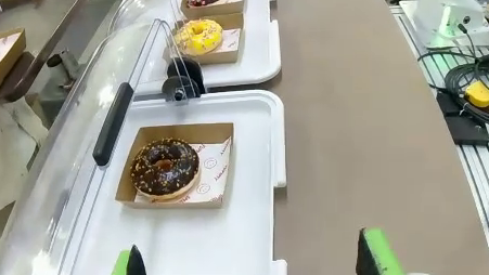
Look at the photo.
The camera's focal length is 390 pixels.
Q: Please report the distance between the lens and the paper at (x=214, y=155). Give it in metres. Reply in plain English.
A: The camera is separated from the paper at (x=214, y=155) by 0.541 metres.
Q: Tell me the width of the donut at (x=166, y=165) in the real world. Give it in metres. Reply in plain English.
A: The width across the donut at (x=166, y=165) works out to 0.091 metres.
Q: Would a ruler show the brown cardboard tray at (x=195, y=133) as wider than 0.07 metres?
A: Yes.
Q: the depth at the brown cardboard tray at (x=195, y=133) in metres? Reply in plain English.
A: Measured from the camera, the brown cardboard tray at (x=195, y=133) is 0.557 metres away.
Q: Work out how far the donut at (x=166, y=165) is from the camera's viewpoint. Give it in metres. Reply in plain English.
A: The distance from the camera to the donut at (x=166, y=165) is 0.514 metres.
